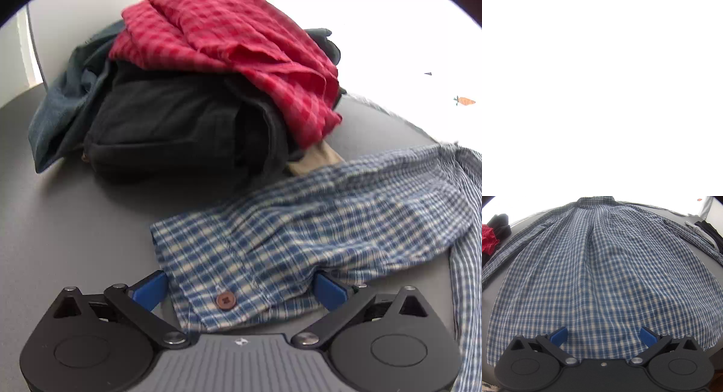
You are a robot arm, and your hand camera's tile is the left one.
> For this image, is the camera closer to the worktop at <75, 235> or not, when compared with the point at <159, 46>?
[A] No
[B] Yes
[A]
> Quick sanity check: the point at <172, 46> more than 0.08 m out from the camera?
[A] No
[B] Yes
[B]
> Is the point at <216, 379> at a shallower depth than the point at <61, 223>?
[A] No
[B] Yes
[B]
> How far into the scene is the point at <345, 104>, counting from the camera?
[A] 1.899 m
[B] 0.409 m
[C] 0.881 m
[B]
